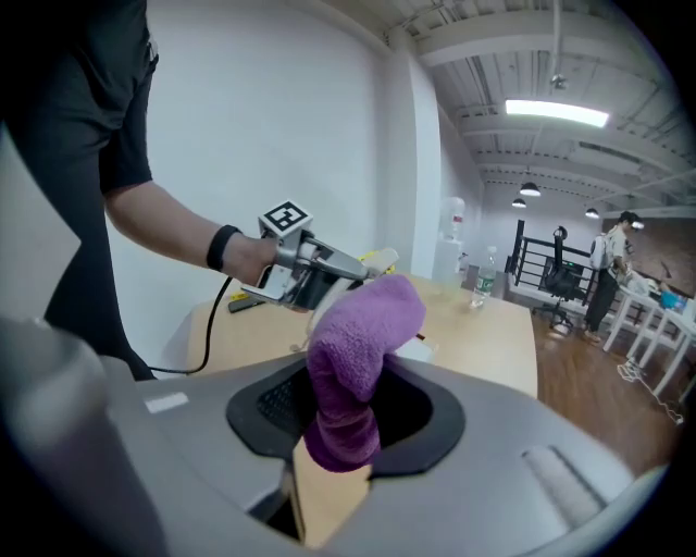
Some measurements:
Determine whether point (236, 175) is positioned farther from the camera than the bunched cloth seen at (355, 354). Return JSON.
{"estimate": true}
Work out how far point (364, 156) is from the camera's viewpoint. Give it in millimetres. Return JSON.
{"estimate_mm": 993}
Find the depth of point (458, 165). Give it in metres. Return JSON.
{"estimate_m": 2.566}
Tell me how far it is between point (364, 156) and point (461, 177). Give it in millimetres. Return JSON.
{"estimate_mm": 3066}
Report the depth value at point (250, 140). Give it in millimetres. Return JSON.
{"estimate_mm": 550}
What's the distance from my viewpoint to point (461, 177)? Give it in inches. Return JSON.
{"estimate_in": 107.6}
